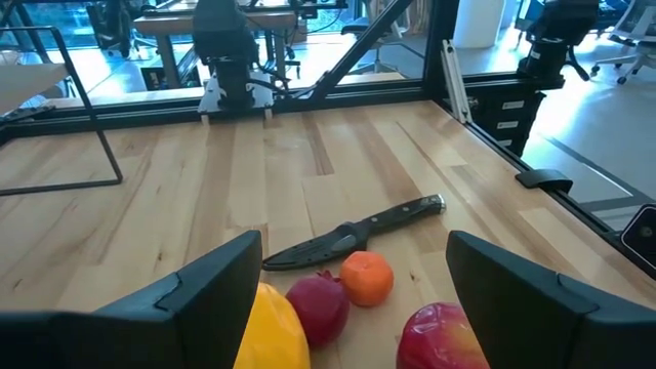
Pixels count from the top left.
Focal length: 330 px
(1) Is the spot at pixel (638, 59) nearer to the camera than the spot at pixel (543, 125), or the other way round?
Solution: The spot at pixel (543, 125)
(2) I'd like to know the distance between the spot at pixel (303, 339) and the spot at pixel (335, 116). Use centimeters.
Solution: Roughly 44.3 cm
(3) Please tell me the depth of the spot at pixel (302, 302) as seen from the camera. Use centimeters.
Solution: Roughly 22.5 cm
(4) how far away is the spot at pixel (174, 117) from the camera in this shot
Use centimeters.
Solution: Roughly 56.2 cm
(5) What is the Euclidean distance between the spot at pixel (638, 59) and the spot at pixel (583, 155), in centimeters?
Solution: Roughly 202.6 cm
